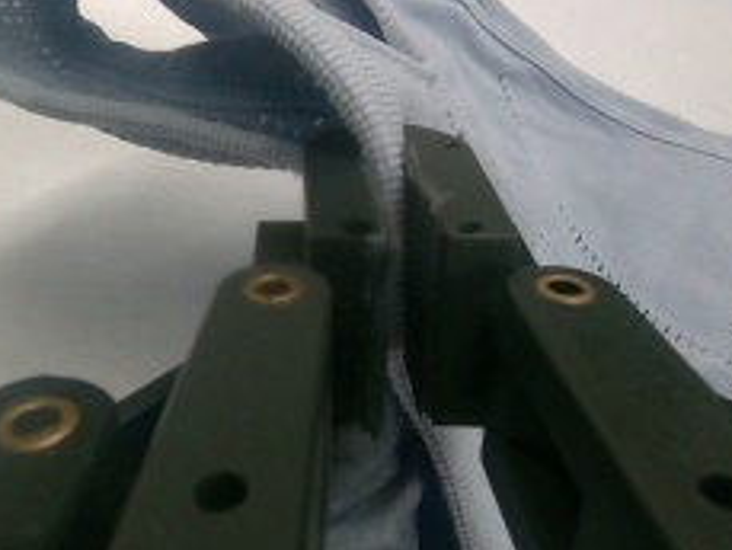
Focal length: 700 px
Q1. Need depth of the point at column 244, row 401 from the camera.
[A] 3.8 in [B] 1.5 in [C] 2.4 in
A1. [C] 2.4 in

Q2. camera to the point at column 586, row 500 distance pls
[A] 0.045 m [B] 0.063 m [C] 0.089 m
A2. [B] 0.063 m

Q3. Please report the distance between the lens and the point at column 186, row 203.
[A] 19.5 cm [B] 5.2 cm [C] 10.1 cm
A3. [A] 19.5 cm

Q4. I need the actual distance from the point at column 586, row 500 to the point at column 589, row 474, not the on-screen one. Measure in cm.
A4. 0.3 cm

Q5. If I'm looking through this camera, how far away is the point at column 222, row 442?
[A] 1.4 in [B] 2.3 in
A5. [B] 2.3 in

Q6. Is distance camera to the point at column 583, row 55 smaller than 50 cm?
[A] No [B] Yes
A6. [B] Yes

